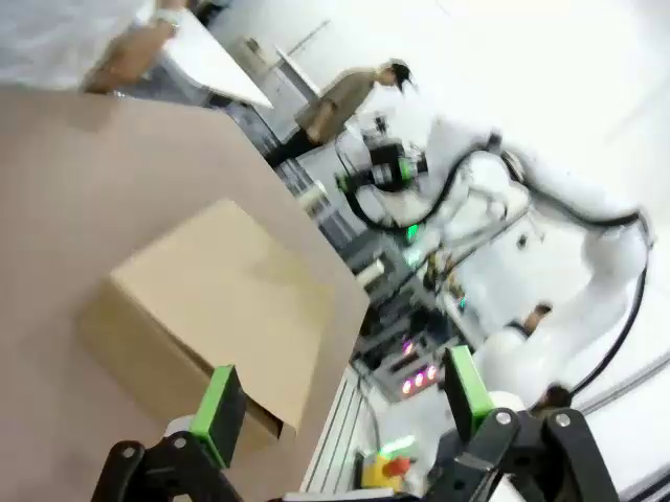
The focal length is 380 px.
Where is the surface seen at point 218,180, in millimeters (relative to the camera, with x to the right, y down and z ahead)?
(-208, -135, 644)

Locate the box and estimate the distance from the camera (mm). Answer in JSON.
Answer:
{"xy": [220, 313], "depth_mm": 316}

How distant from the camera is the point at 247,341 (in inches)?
12.65

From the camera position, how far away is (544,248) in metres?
2.703

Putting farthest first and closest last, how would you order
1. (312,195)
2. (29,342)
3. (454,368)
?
1. (312,195)
2. (29,342)
3. (454,368)

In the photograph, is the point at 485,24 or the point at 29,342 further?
the point at 485,24

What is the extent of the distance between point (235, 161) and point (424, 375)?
87.85 inches

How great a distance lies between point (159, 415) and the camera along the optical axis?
285 mm

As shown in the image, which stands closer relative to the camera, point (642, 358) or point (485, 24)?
point (642, 358)

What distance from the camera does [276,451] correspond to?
1.251 ft

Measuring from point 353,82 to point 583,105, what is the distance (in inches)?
102.23

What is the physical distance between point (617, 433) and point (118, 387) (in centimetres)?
287.1

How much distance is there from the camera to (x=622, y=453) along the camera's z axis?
5.718 feet

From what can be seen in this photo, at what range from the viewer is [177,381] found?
0.877 ft

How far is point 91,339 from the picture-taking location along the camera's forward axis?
26.4cm

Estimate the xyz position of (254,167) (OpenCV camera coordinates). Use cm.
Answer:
(-18.0, -19.8, 82.0)

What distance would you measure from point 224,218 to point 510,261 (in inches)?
109.58

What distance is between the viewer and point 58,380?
225mm
